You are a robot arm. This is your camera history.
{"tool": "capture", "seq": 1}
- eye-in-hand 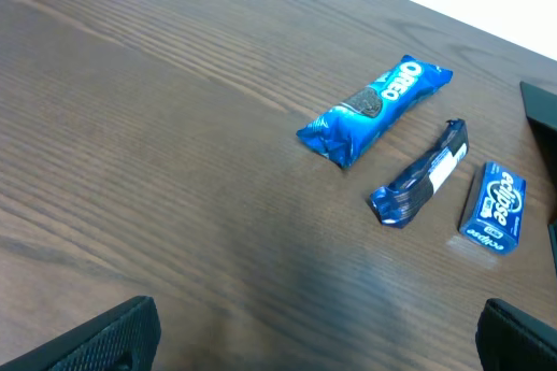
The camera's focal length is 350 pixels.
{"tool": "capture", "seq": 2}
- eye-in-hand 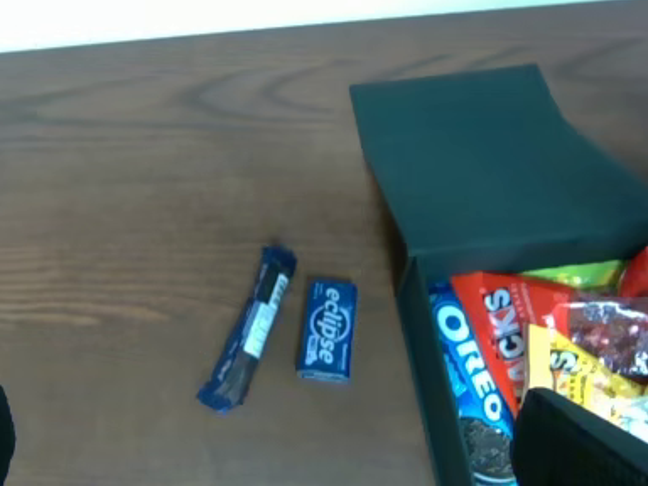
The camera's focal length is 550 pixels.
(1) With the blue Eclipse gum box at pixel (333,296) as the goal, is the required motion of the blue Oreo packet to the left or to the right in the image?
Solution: Left
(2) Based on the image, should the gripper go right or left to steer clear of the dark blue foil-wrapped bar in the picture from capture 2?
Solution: Right
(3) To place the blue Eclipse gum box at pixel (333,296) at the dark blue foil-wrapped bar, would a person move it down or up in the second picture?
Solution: Down
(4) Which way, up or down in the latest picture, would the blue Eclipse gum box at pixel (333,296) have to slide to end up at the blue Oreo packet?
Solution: Down
